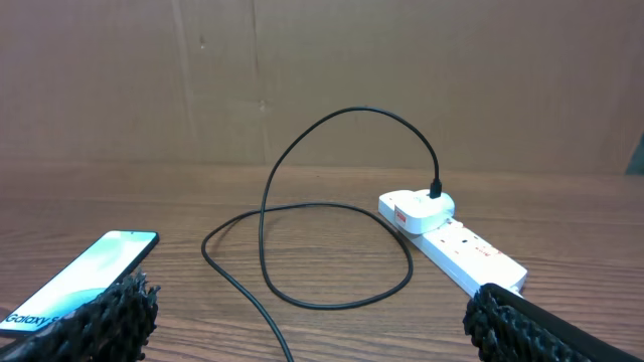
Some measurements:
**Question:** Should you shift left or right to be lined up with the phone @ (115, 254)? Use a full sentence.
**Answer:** To reach the phone @ (115, 254), the hand has to go left.

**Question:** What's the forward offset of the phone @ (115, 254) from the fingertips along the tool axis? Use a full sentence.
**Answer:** The along-axis distance from the fingertips to the phone @ (115, 254) works out to 244 millimeters.

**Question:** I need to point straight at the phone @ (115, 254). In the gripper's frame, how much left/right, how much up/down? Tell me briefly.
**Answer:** Move 247 millimeters left and 173 millimeters down.

